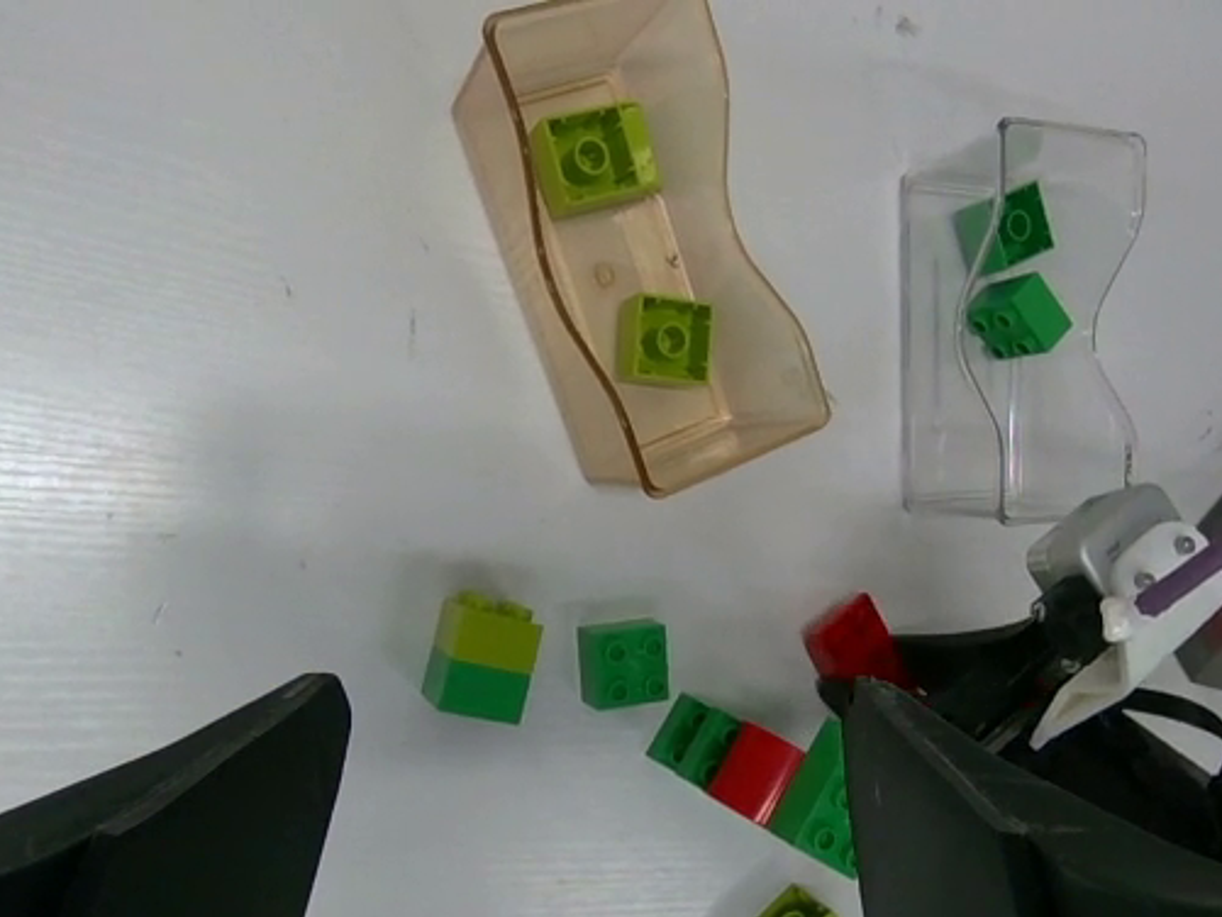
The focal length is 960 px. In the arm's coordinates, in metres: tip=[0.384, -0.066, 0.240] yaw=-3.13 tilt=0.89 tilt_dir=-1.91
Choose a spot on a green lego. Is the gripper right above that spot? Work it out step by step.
Green lego: at (596, 159)
Where the gripper would land: (359, 600)
Gap right in the image ≈ 0.082 m
Gap up in the image ≈ 0.165 m
Image right, in the arm's axes = (cos(yaw), sin(yaw)) = (cos(-3.13), sin(-3.13)) = (-1.000, -0.012)
Image up, in the arm's axes = (-sin(yaw), cos(yaw)) = (0.012, -1.000)
Move = gap right × image right + gap up × image up = 0.082 × (-1.000, -0.012) + 0.165 × (0.012, -1.000) = (-0.080, -0.166) m
Target = tip + move = (0.384, -0.066) + (-0.080, -0.166) = (0.304, -0.232) m
Length of the move = √((-0.080)² + (-0.166)²) = 0.184 m
Lined up (within 0.02 m)? 0.184 ≥ 0.02, so no
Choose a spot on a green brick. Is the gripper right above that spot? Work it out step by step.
Green brick: at (1018, 315)
Where the gripper would land: (359, 600)
Gap right in the image ≈ 0.279 m
Gap up in the image ≈ 0.125 m
Image right, in the arm's axes = (cos(yaw), sin(yaw)) = (cos(-3.13), sin(-3.13)) = (-1.000, -0.012)
Image up, in the arm's axes = (-sin(yaw), cos(yaw)) = (0.012, -1.000)
Move = gap right × image right + gap up × image up = 0.279 × (-1.000, -0.012) + 0.125 × (0.012, -1.000) = (-0.278, -0.128) m
Target = tip + move = (0.384, -0.066) + (-0.278, -0.128) = (0.106, -0.194) m
Length of the move = √((-0.278)² + (-0.128)²) = 0.306 m
Lined up (within 0.02 m)? 0.306 ≥ 0.02, so no
